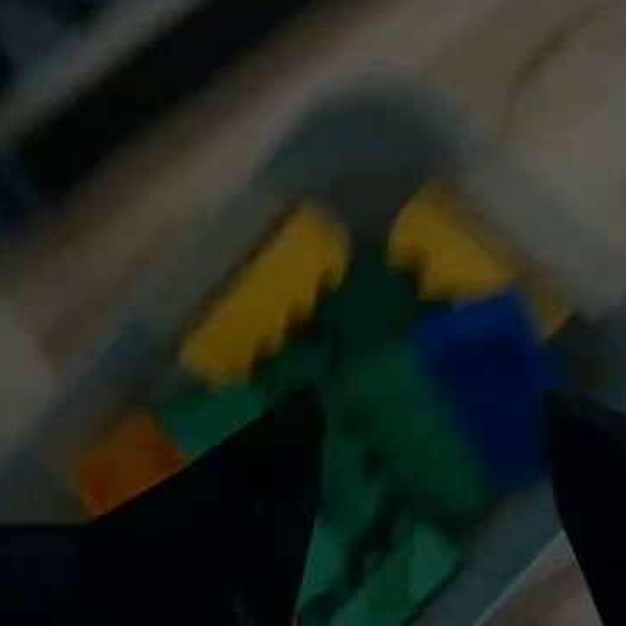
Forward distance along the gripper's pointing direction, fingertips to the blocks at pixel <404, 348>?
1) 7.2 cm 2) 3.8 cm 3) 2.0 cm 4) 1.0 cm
1
